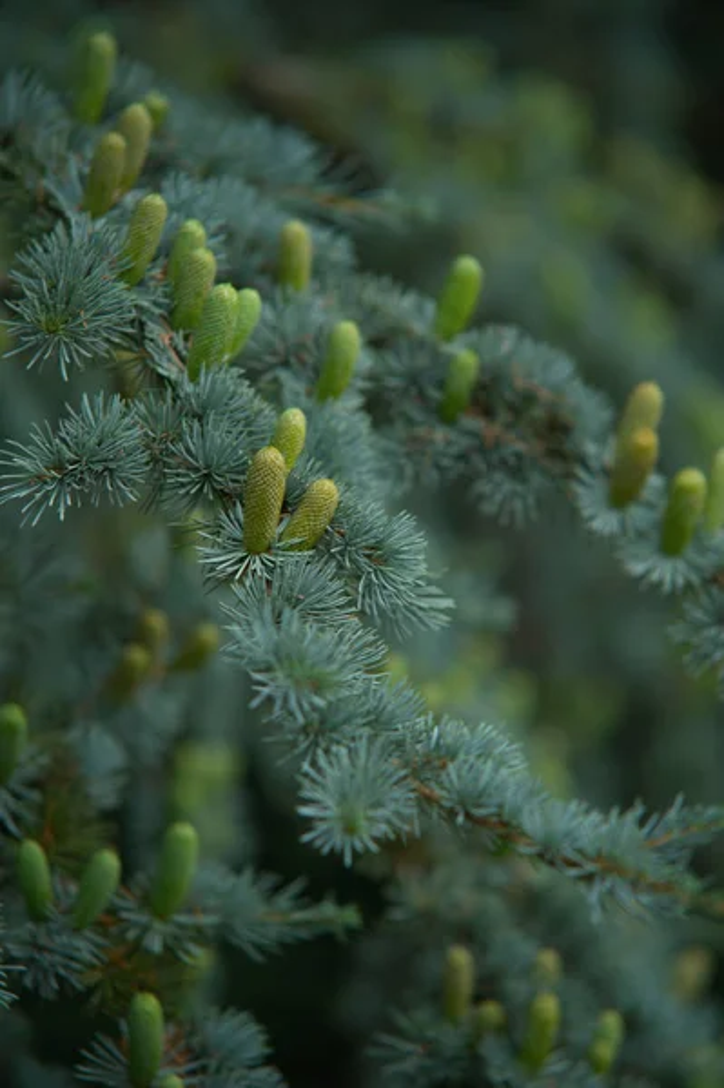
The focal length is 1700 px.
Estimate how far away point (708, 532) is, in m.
0.76
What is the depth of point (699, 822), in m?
0.68
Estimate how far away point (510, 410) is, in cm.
79.2
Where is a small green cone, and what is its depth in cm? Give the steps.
Pixel: (264, 499)
Opposite edges: (254, 553), (271, 446)
Size in pixels = sqrt((271 - 254)**2 + (553 - 446)**2) = 108 px
True size ~ 3.9 cm
Distance = focal length * true size / size in pixels = 1700 * 3.9 / 108 = 61.4 cm
